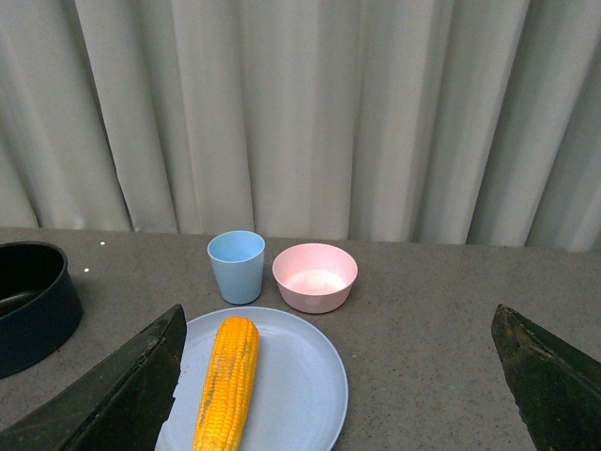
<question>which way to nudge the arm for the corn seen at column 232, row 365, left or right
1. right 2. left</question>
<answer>2. left</answer>
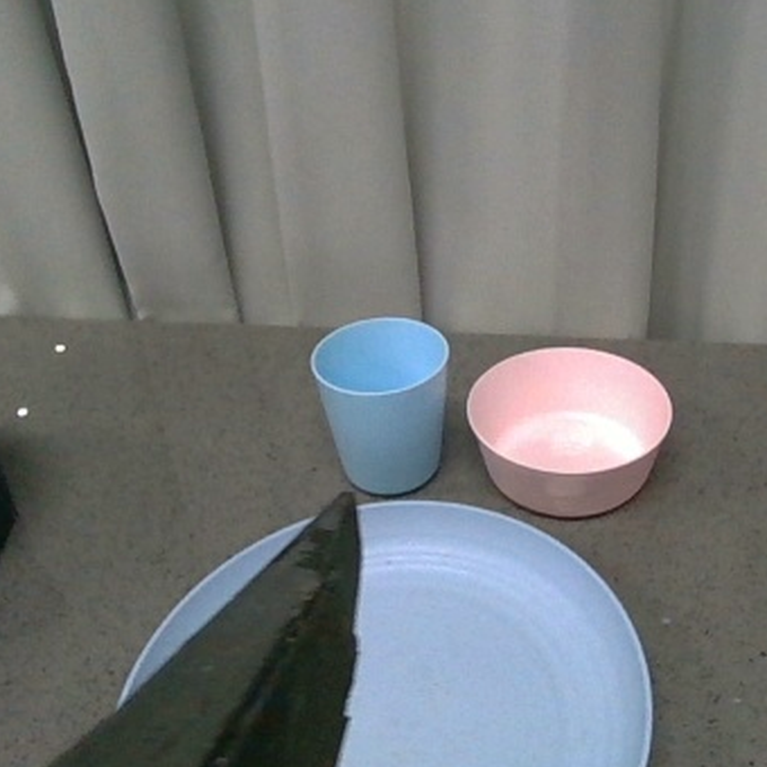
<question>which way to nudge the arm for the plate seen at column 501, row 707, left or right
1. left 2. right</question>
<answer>1. left</answer>
